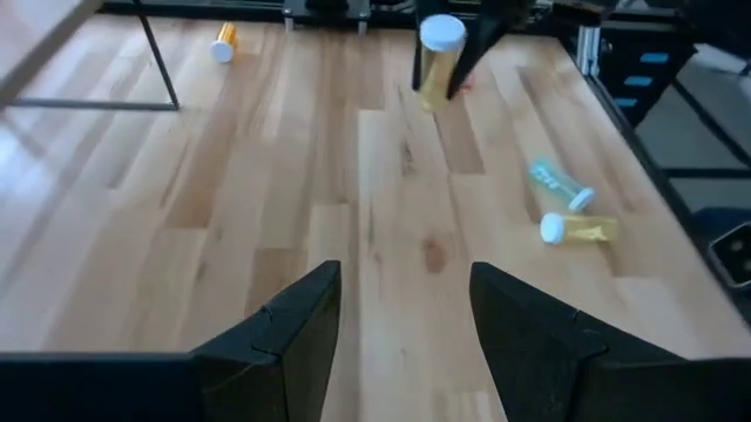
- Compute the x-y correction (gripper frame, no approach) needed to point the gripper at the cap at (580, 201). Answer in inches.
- right by 7.0 in; down by 2.1 in
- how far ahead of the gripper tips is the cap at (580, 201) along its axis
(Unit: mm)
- 241 mm
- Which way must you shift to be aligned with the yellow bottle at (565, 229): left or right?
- right
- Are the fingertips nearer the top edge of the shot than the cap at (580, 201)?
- no
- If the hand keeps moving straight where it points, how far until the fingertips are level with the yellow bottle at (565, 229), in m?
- 0.221 m
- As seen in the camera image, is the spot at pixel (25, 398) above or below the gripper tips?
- below
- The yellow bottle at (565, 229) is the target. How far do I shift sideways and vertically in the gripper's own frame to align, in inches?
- right by 6.2 in; down by 2.9 in
